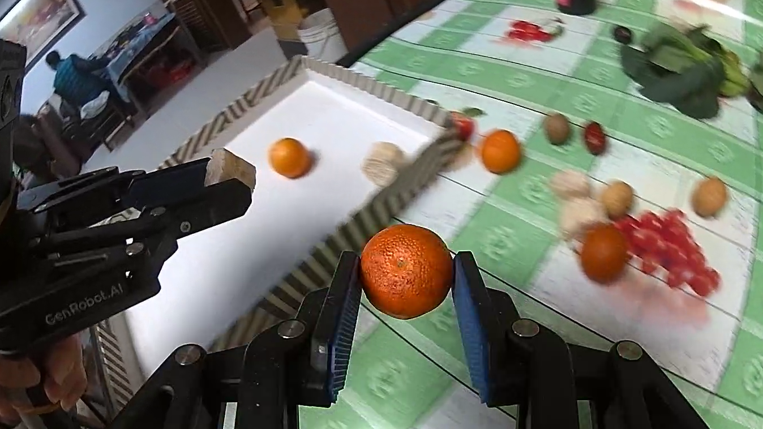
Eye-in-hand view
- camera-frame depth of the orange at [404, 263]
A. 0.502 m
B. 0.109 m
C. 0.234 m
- B
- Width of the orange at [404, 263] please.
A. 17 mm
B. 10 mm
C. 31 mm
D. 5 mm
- C
